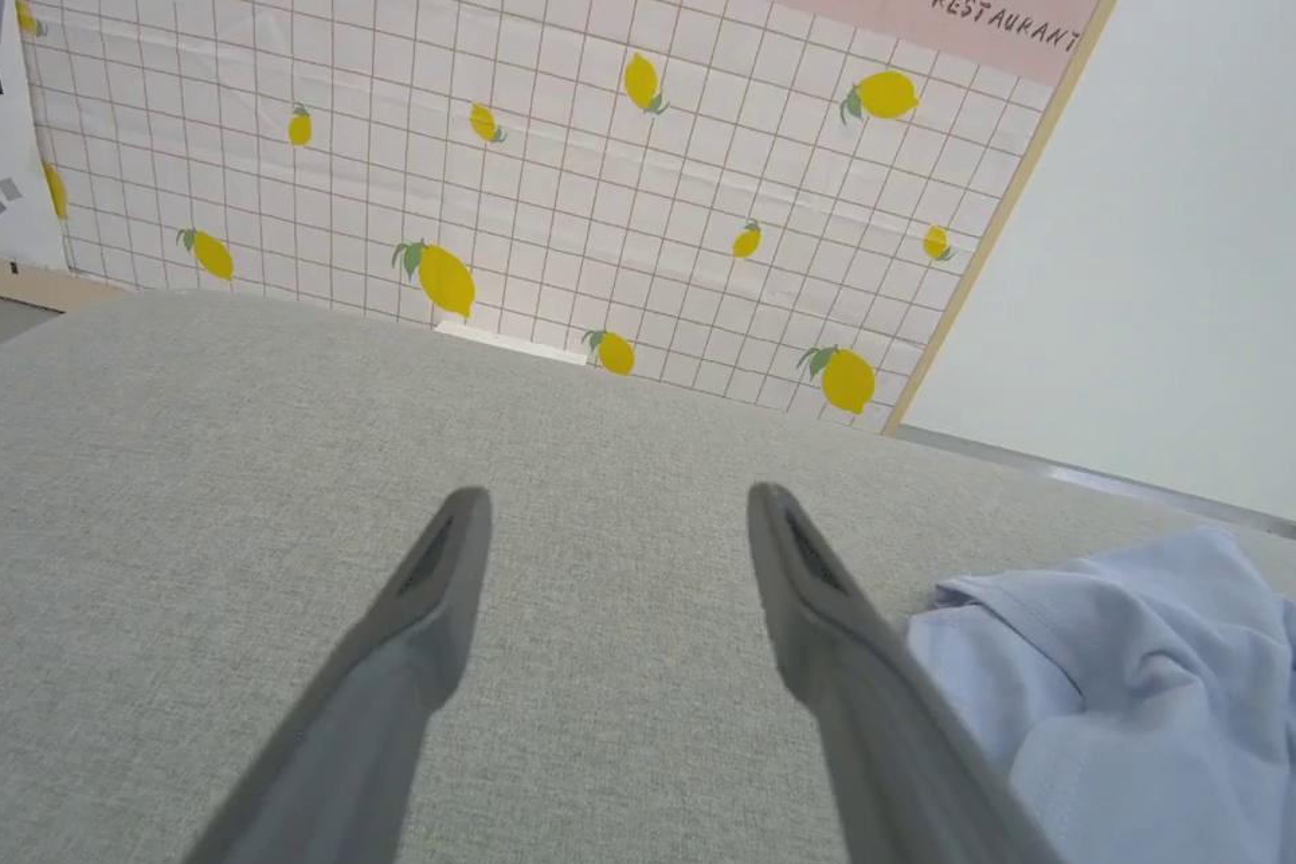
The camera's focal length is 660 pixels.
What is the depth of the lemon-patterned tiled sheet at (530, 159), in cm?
86.5
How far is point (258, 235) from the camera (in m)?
0.929
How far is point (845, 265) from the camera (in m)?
0.868
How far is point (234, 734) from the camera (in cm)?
18.9
